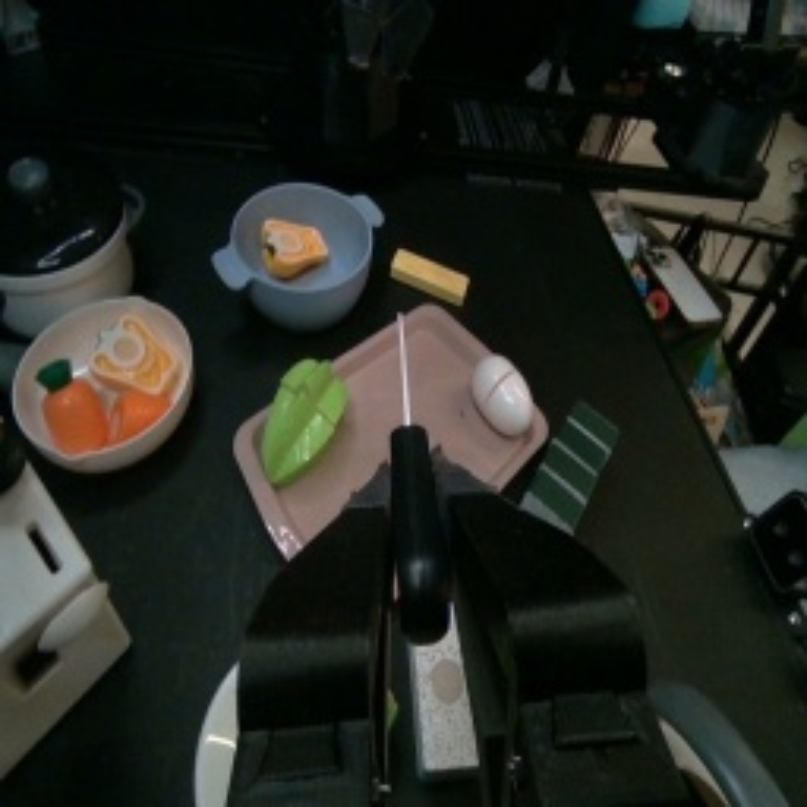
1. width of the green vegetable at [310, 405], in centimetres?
about 4.7 cm
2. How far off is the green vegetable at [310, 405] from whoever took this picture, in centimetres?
about 34.6 cm
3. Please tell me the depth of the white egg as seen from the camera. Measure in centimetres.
about 38.0 cm
